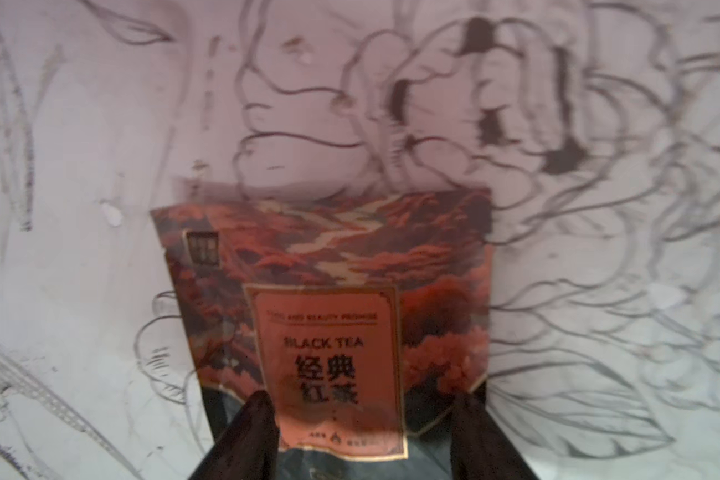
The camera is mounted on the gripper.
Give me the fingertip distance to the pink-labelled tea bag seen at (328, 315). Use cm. approx. 3.0 cm
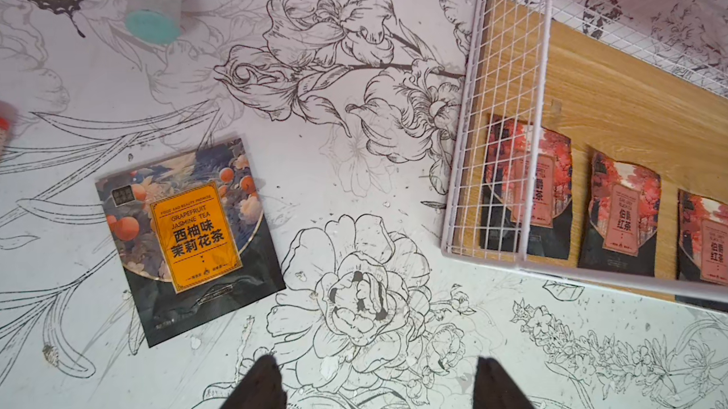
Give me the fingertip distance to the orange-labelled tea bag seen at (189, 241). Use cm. approx. 16.5 cm
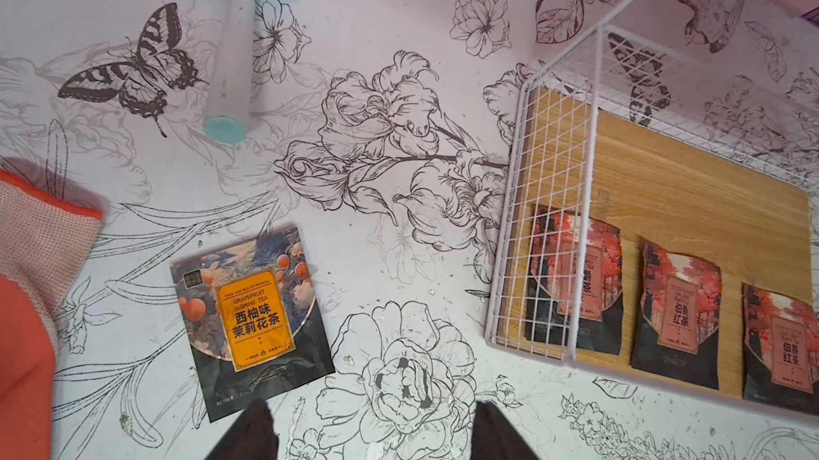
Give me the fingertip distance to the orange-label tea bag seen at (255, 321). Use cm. approx. 15.8 cm
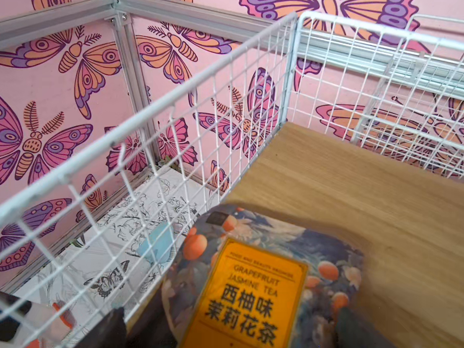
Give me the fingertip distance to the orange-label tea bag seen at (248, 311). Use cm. approx. 0.7 cm
